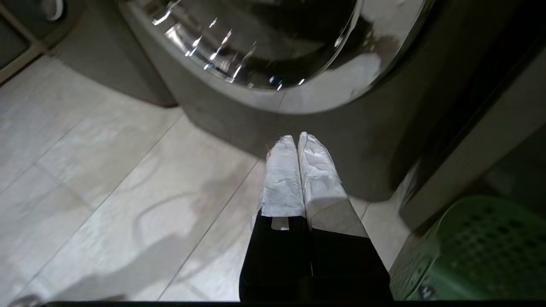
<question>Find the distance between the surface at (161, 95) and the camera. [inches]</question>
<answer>36.5</answer>
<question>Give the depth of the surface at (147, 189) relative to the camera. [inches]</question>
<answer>32.7</answer>
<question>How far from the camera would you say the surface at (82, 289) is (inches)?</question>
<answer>27.7</answer>
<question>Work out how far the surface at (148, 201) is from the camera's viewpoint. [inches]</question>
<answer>31.9</answer>
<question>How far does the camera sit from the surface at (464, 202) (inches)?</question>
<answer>17.5</answer>
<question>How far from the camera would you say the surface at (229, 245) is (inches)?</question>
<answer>28.3</answer>
